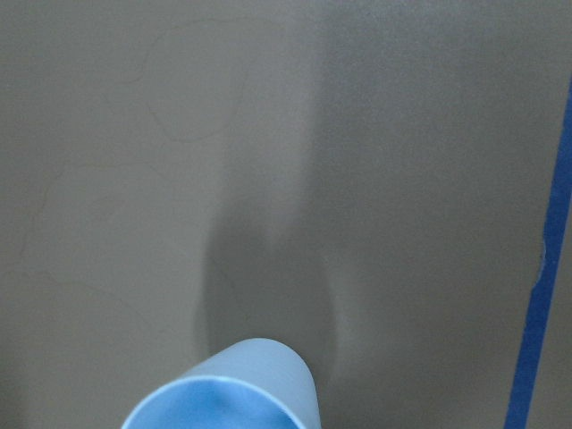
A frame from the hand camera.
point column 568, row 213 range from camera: 20.2 centimetres.
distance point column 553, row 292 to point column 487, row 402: 6.4 centimetres.
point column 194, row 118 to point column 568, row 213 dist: 19.9 centimetres.
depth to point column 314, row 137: 22.0 centimetres.
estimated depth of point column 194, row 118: 22.9 centimetres.
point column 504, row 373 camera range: 20.6 centimetres.
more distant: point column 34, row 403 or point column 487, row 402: Point column 34, row 403.
